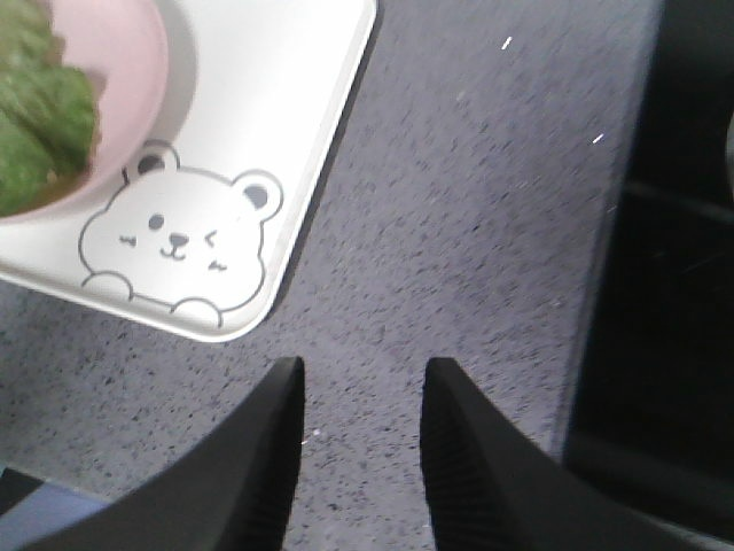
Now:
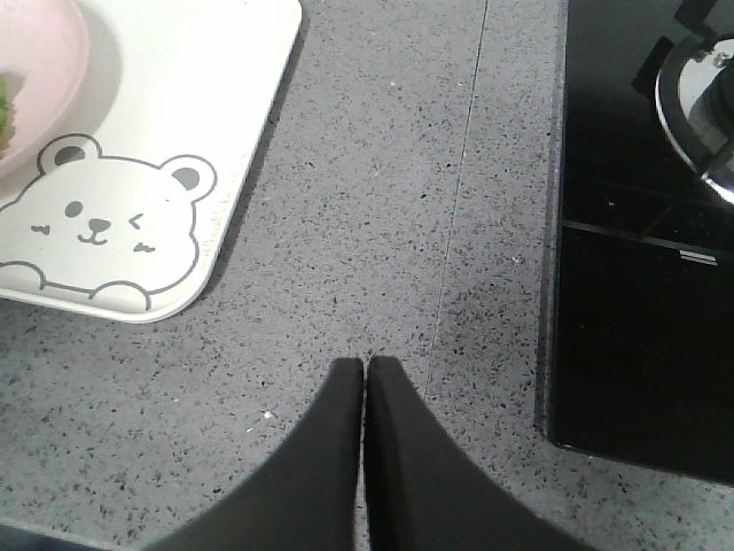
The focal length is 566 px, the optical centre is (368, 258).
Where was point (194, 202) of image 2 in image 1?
[262, 222]
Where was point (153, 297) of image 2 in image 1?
[224, 316]
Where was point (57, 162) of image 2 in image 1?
[140, 171]
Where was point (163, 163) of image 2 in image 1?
[235, 178]
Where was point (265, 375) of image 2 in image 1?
[317, 396]
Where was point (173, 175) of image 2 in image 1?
[244, 192]
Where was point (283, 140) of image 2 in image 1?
[348, 157]
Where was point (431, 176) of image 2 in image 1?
[486, 206]
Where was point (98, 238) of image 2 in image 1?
[177, 253]
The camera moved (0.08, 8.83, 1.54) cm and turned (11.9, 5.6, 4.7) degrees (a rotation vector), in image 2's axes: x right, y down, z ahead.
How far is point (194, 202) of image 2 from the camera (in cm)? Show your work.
In image 1: (262, 222)
Lens distortion: small
With the camera's turn undone = (262, 222) rotated by (-11.9, -5.6, -4.7) degrees = (204, 352)
Disparity in y = 352 - 202 = 150 px
Pixels from centre = 352 - 258 = 94 px
Depth = (focal length * move down - pixels from centre * move ahead) / disparity = (566 * 8.83 - 94 * 1.54) / 150 = (4997.78 - 144.76) / 150 = 4853.02 / 150 = 32.4 cm
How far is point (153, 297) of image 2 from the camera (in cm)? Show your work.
In image 1: (224, 316)
Lens distortion: small
With the camera's turn undone = (224, 316) rotated by (-11.9, -5.6, -4.7) degrees = (166, 458)
Disparity in y = 458 - 297 = 161 px
Pixels from centre = 458 - 258 = 200 px
Depth = (focal length * move down - pixels from centre * move ahead) / disparity = (566 * 8.83 - 200 * 1.54) / 161 = (4997.78 - 308) / 161 = 4689.78 / 161 = 29.1 cm
